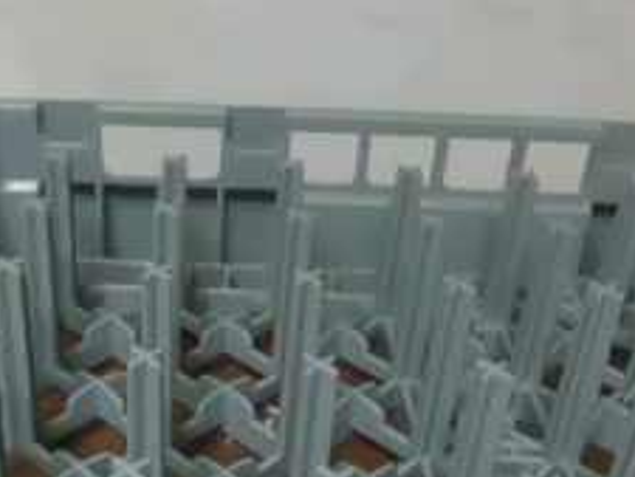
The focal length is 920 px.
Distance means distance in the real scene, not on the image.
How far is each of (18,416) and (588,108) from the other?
0.437m

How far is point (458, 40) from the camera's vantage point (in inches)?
23.75

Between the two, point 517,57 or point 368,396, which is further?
point 517,57

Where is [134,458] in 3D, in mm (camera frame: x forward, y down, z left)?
(286, 71, 59)

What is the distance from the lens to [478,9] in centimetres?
59.6

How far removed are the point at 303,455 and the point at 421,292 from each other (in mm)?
149

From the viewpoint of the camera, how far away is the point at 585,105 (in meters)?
0.629

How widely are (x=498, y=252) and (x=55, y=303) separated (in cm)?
21.1

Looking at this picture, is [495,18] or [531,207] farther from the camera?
[495,18]

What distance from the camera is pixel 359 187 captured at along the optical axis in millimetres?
468

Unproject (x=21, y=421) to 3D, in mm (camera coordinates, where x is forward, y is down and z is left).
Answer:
(341, 71, 115)

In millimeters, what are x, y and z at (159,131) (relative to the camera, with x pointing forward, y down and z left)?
(464, -54, 81)

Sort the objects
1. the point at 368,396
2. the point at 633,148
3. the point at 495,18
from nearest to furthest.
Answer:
the point at 368,396 < the point at 633,148 < the point at 495,18

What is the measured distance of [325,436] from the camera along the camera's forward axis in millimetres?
280

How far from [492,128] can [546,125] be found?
0.023 meters

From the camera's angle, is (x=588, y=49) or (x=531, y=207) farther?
(x=588, y=49)

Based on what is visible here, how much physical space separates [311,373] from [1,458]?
109mm

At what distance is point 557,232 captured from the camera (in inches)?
16.12

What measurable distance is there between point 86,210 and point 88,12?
174 mm

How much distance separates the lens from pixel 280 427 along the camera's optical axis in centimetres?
36.3

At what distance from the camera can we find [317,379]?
0.272m

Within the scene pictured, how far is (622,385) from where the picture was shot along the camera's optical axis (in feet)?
1.383

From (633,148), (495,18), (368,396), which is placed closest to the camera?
(368,396)
